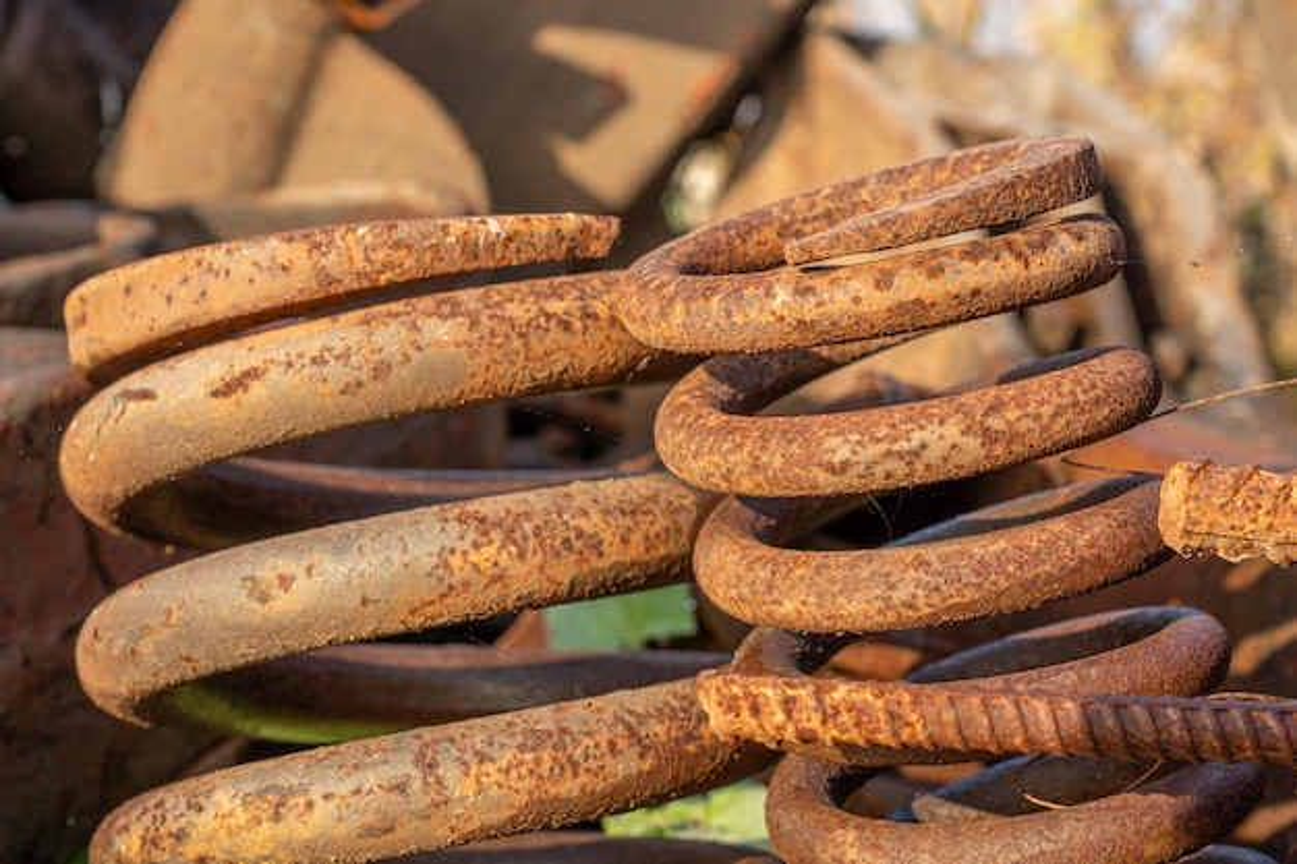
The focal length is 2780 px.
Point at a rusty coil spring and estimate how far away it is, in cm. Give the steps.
Position in the image: (945, 550)
Endpoints: (802, 195), (1070, 854)
Span in pixels = sqrt((1070 - 802)^2 + (854 - 195)^2) = 711 px
Actual span ≈ 19.5 cm
Depth = focal length * actual span / span in pixels = 2780 * 19.5 / 711 = 76.2 cm
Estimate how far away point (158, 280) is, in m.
0.82
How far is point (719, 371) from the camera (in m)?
0.84
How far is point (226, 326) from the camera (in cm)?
82.6
